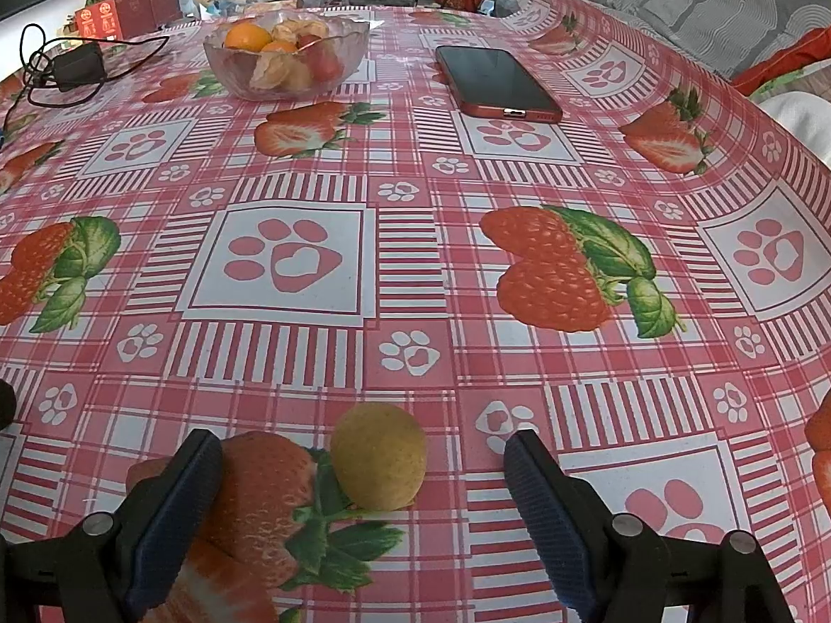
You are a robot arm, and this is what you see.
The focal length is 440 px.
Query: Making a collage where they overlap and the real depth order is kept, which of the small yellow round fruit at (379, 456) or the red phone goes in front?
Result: the small yellow round fruit
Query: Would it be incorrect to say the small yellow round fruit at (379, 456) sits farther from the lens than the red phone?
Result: yes
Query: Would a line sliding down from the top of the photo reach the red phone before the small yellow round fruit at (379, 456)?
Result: yes
